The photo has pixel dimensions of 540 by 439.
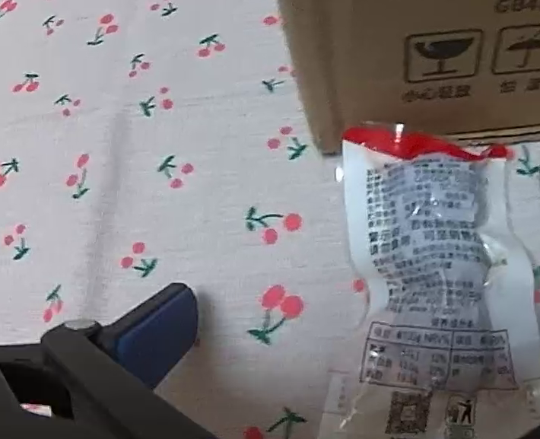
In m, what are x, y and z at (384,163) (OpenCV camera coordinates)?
(0.032, -0.016, 0.158)

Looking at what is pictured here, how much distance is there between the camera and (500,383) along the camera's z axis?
13.4cm

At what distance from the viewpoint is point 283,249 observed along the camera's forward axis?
16.8 cm

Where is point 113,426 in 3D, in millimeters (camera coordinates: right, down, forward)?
(-23, 29, 75)

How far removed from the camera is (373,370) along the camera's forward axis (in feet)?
0.47

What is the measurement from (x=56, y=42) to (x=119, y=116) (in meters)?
0.06

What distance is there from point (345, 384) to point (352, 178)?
59 millimetres

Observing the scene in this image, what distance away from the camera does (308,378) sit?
15.0 cm

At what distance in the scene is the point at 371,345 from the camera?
0.14 m

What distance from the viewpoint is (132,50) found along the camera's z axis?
0.22 metres

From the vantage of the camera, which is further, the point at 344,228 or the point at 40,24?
the point at 40,24

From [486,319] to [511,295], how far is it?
1.1 centimetres

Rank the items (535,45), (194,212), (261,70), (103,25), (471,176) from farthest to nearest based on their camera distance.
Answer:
(103,25) > (261,70) > (194,212) > (471,176) > (535,45)

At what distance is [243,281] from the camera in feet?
0.55

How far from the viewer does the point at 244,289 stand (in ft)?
0.54

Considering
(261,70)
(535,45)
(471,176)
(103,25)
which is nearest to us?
(535,45)

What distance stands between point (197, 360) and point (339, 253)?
0.05 metres

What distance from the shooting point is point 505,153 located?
165 mm

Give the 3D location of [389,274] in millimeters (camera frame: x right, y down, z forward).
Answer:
(32, 15, 149)

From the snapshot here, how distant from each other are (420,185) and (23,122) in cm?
15.7

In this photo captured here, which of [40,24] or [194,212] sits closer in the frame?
[194,212]

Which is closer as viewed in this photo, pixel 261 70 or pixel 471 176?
pixel 471 176

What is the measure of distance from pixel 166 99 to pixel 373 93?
0.09 m
